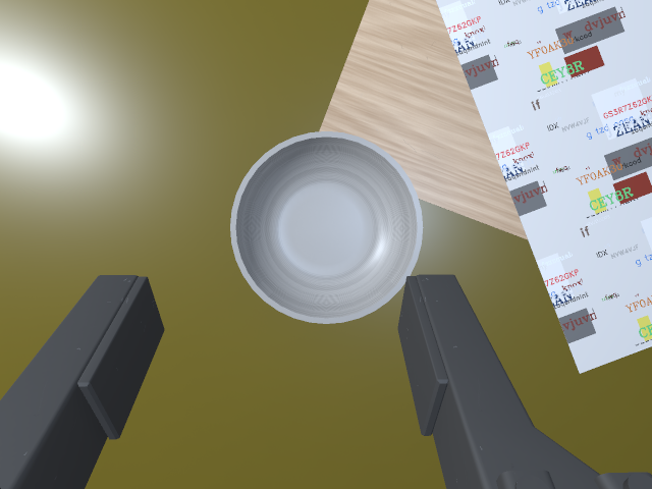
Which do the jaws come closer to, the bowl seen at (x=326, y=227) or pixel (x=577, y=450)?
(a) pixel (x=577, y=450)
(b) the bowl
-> b
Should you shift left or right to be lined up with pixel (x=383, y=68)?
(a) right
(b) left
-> a
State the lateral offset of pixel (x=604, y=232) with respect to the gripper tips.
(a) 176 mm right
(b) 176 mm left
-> a
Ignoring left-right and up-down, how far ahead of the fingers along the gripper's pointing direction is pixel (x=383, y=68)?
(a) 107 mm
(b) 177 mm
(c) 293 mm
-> b
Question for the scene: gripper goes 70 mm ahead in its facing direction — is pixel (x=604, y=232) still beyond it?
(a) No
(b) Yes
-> b
